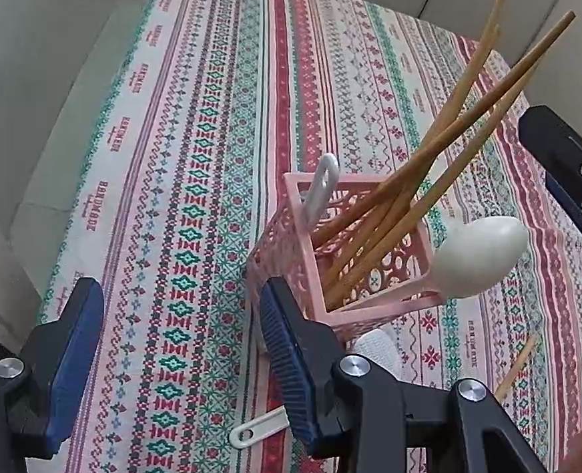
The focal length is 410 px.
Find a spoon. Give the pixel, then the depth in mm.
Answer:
(472, 254), 185 mm

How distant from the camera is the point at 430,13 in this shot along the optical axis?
3.166ft

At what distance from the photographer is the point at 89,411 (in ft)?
0.667

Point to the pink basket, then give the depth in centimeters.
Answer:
[294,260], 19.4 centimeters

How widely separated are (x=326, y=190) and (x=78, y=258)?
0.169 metres

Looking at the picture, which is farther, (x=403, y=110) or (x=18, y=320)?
(x=403, y=110)

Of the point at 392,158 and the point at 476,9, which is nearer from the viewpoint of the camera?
the point at 392,158

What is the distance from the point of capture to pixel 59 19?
52.1 centimetres

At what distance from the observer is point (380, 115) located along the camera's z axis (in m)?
0.419

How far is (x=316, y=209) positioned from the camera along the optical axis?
0.185m

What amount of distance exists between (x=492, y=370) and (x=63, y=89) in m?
0.782

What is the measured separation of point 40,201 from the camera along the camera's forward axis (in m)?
0.579

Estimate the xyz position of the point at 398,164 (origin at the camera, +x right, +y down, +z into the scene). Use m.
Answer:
(0.108, -0.067, 0.392)

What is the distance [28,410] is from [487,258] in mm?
189

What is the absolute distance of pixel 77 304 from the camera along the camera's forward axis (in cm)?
9.1

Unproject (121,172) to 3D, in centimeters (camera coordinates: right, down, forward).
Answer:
(-12.4, -4.7, 28.0)

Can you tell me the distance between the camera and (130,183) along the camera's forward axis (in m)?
0.279

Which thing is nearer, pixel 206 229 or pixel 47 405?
pixel 47 405

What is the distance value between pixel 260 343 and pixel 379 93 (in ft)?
1.025
